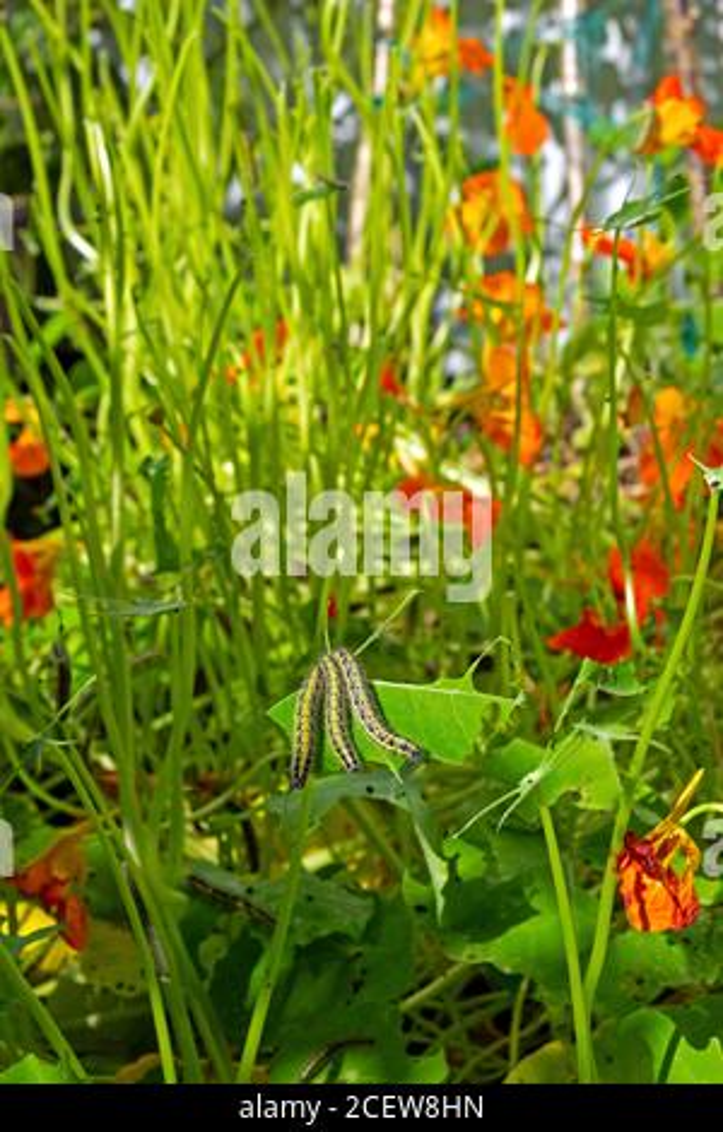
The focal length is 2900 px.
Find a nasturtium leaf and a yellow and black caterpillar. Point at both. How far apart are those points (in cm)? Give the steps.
Nasturtium leaf: pixel (425, 716), depth ≈ 81.3 cm
Yellow and black caterpillar: pixel (336, 716), depth ≈ 78.2 cm
Offset in the image plane ≈ 2.5 cm
Depth offset = 81.3 - 78.2 = 3.1 cm
Total distance = √(offset in the image plane² + depth offset²) = √(2.5² + 3.1²) = 4.0 cm
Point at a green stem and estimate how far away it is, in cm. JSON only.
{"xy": [275, 947], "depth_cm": 85.3}
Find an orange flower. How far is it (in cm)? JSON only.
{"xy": [659, 873], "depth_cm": 81.8}
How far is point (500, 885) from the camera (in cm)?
92.3
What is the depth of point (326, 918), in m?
0.971
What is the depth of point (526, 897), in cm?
91.9
